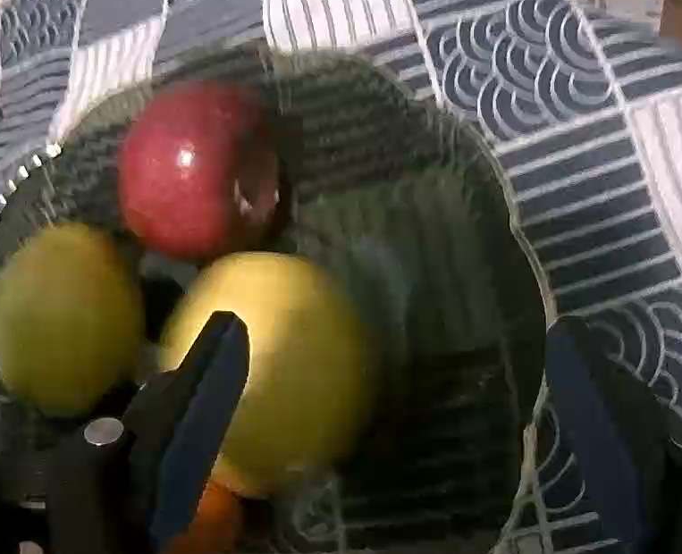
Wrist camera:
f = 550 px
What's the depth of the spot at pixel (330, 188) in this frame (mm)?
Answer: 242 mm
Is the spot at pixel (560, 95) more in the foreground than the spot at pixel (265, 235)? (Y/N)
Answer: Y
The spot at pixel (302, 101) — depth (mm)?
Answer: 240 mm
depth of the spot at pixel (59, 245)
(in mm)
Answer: 206 mm
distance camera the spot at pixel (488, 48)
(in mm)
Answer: 225 mm
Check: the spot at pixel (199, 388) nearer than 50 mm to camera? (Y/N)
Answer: N
